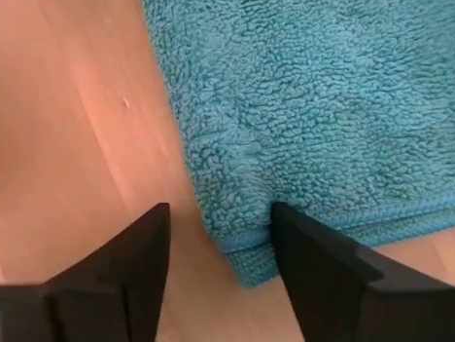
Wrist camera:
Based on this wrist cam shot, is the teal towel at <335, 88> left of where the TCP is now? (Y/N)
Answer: N.
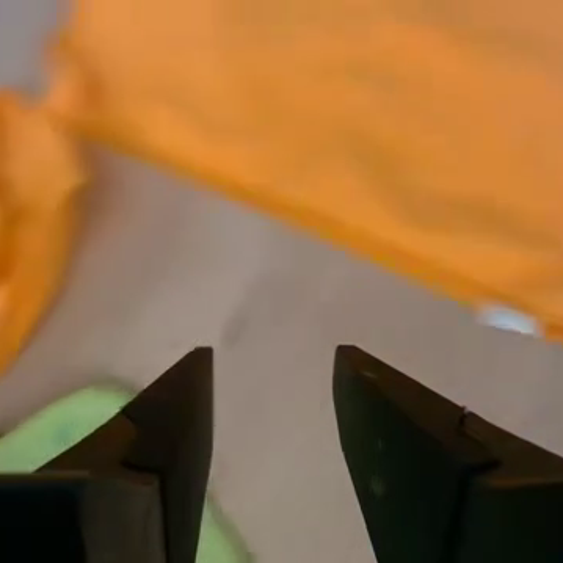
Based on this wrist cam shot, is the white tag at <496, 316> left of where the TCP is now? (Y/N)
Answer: N.
